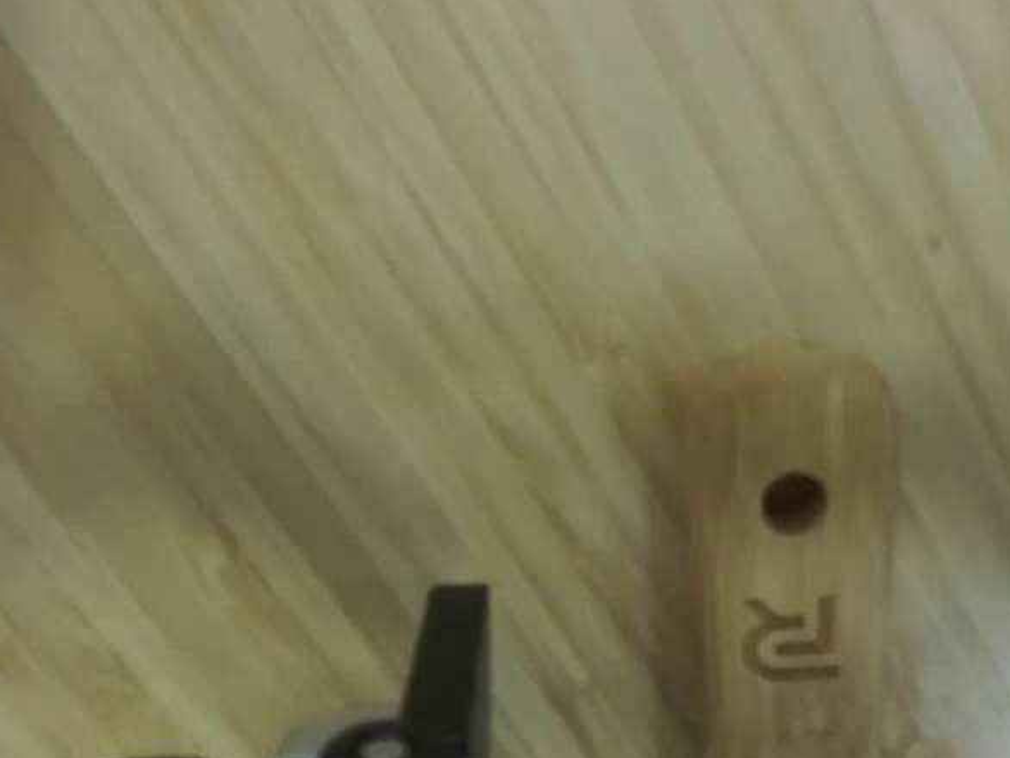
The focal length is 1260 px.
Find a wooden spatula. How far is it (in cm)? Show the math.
Pixel: (788, 410)
Edges: (702, 633), (883, 633)
Span in the image = 883 − 702 = 181 px
True span ≈ 2.3 cm
Distance = focal length × true span ÷ span in the image = 1260 × 2.3 ÷ 181 = 16.0 cm
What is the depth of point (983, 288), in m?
0.153
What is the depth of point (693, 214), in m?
0.150
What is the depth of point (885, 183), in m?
0.149
